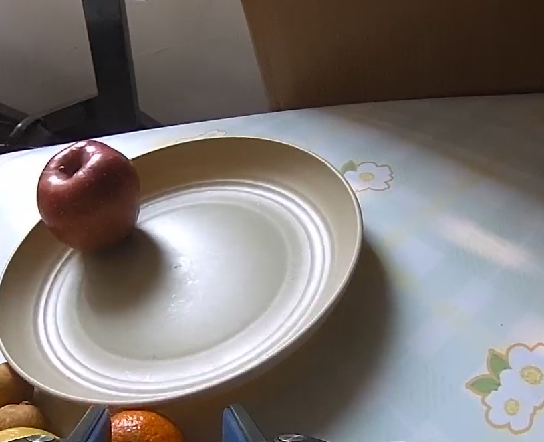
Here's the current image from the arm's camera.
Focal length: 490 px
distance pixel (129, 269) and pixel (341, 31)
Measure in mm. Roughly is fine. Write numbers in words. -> two hundred sixty-one millimetres
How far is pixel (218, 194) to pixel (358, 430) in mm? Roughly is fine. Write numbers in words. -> one hundred seventy-two millimetres
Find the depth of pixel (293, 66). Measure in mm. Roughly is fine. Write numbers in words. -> four hundred fourteen millimetres
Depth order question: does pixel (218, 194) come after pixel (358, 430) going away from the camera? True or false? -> true
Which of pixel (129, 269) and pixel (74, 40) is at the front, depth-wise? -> pixel (129, 269)
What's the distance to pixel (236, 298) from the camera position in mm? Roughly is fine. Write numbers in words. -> two hundred thirty-nine millimetres
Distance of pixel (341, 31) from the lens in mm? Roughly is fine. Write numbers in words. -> three hundred ninety millimetres
